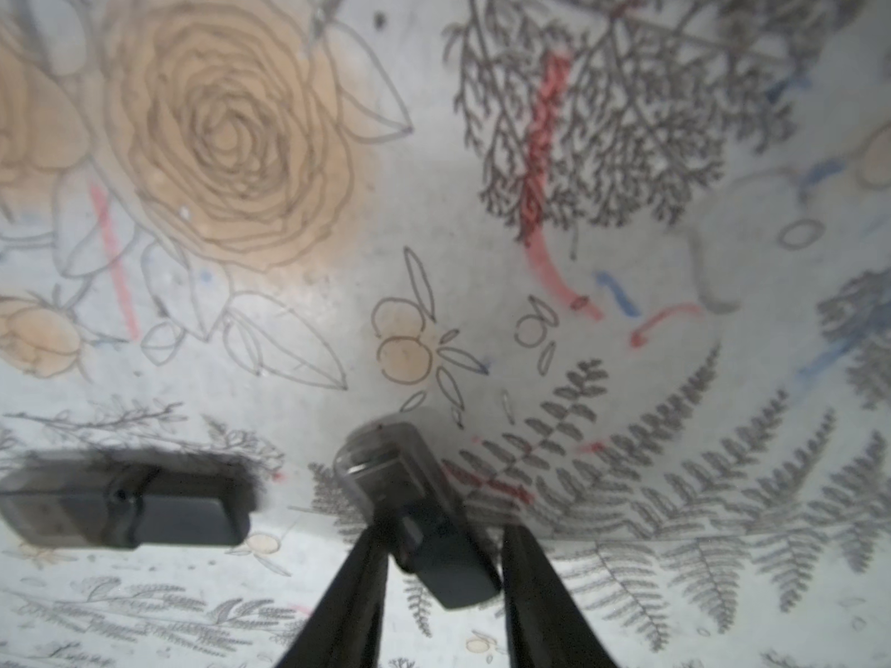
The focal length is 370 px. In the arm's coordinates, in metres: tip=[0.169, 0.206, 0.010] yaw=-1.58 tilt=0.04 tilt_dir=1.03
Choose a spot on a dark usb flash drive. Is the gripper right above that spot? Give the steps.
Dark usb flash drive: at (406, 491)
Spot straight below the gripper: (446, 547)
Error right in the image ≈ -0.008 m
Error up in the image ≈ 0.024 m
Image right, in the arm's axes = (cos(yaw), sin(yaw)) = (cos(-1.58), sin(-1.58)) = (-0.009, -1.000)
Image up, in the arm's axes = (-sin(yaw), cos(yaw)) = (1.000, -0.009)
Move = error right × image right + error up × image up = -0.008 × (-0.009, -1.000) + 0.024 × (1.000, -0.009) = (0.024, 0.008) m
Goal = tip + move = (0.169, 0.206) + (0.024, 0.008) = (0.193, 0.214) m
Distance to move = √(0.024² + 0.008²) = 0.025 m
Lined up (within 0.02 m)? 0.025 ≥ 0.02, so no
